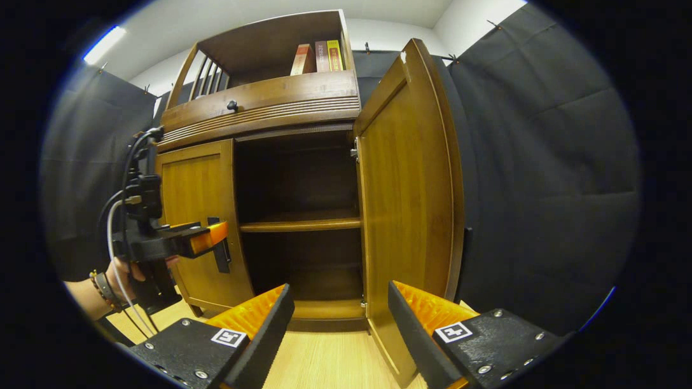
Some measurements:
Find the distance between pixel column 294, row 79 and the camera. ~40.4 centimetres
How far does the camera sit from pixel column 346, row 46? ~41.8 centimetres
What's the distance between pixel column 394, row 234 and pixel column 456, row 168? ~15.1 centimetres
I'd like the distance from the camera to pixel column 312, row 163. ~76.5 centimetres
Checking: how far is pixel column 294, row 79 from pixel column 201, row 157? ~31.7 centimetres
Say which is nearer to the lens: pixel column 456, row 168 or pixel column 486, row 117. pixel column 456, row 168
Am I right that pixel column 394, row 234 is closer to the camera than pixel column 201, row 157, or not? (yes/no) yes
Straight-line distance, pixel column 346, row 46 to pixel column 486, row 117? ~80.2 centimetres
